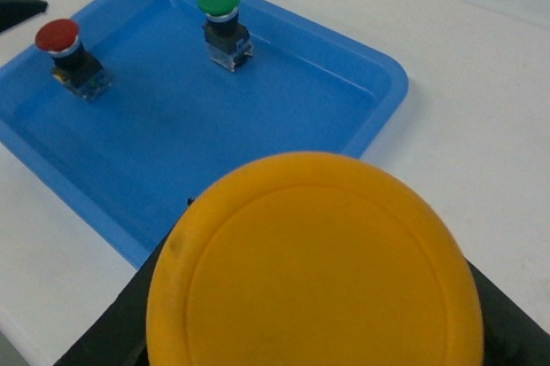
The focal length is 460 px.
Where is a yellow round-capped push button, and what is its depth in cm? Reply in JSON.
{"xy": [308, 272], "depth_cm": 6.2}
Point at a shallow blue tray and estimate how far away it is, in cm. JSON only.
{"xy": [177, 121], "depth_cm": 40.8}
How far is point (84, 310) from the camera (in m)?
0.320
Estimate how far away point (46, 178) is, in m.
0.354
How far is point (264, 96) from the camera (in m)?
0.413
